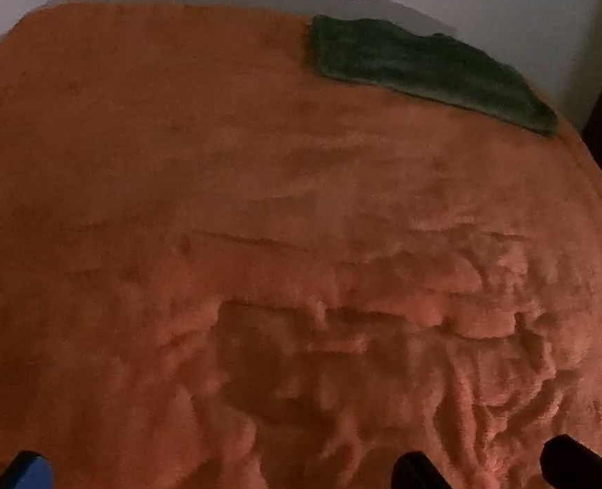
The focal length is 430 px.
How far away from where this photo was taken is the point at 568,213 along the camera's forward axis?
1.962 ft

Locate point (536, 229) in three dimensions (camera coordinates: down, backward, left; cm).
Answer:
(-3.6, -54.3, -33.2)

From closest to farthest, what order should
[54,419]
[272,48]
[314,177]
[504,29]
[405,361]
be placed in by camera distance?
[54,419] < [405,361] < [314,177] < [272,48] < [504,29]

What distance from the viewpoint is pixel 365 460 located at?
0.293 metres

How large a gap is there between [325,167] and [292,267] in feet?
0.567

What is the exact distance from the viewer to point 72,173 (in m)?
0.454

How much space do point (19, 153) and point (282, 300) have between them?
40.4 cm

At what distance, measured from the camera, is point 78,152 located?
0.484 m

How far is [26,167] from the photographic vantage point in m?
0.456

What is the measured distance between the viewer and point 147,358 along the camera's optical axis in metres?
0.317

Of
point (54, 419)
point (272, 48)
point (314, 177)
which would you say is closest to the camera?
point (54, 419)

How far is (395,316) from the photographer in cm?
39.5

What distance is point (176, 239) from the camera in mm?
404

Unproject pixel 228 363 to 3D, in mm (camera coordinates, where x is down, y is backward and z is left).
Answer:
(96, -333, 58)

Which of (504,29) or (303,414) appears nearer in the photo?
(303,414)

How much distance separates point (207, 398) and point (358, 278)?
0.187 m

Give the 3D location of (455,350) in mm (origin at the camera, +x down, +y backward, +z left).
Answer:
(93, -381, -149)

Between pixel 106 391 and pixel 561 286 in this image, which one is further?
pixel 561 286

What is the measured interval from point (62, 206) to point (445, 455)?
44.6 centimetres

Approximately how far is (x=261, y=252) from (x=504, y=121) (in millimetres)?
610

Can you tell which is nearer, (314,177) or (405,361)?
(405,361)

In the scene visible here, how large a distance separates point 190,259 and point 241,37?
599 mm

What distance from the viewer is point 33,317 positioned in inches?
12.46
